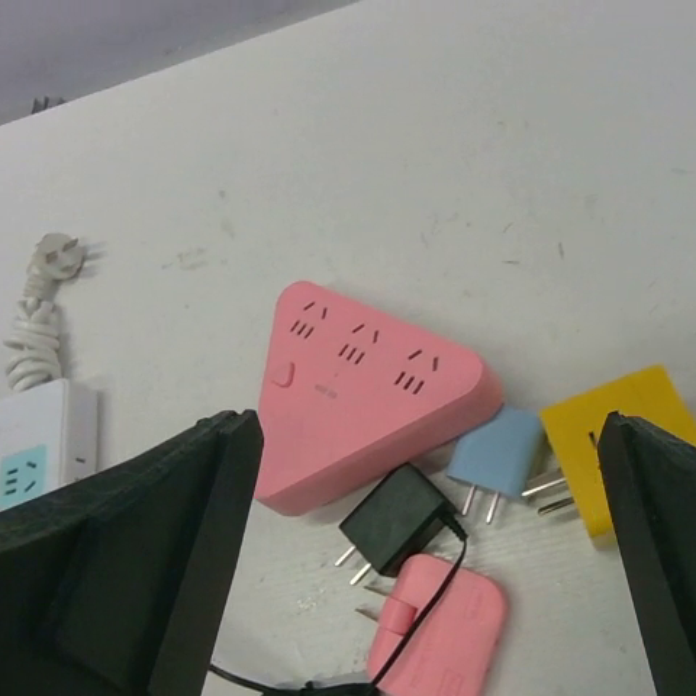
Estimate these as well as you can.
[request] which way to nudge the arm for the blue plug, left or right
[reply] right
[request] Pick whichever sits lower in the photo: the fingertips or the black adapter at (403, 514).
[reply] The black adapter at (403, 514).
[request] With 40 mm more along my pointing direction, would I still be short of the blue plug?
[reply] Yes.
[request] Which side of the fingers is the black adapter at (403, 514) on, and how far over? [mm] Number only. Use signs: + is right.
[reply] -14
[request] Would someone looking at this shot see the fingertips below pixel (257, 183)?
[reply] Yes.
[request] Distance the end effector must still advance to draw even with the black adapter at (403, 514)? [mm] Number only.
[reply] 56
